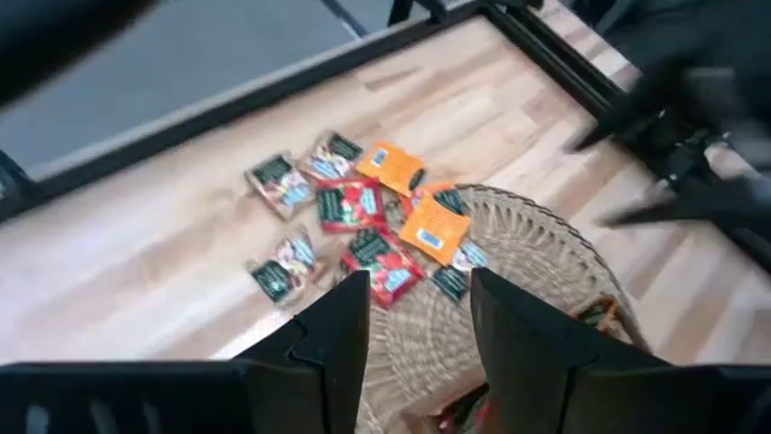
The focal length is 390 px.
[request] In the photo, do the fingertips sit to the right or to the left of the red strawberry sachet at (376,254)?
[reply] Right.
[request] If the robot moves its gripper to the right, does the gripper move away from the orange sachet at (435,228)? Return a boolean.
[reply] False
